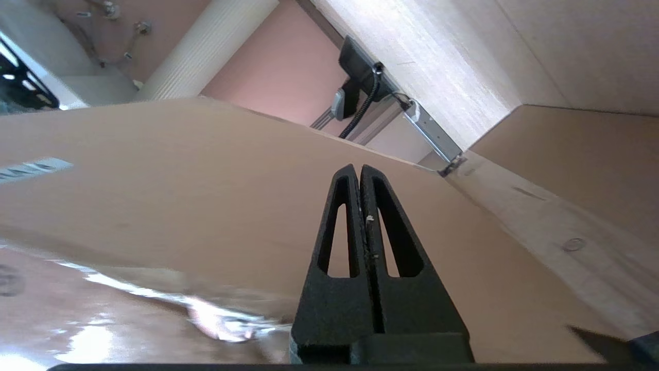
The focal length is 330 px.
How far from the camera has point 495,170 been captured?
0.326 meters

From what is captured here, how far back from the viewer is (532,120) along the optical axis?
349 mm

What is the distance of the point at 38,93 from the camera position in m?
0.938

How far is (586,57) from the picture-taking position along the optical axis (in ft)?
0.797

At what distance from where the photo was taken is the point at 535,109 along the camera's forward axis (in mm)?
362

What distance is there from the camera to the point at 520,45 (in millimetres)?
301

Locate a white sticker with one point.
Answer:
[31, 169]

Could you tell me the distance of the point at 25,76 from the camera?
0.916 m
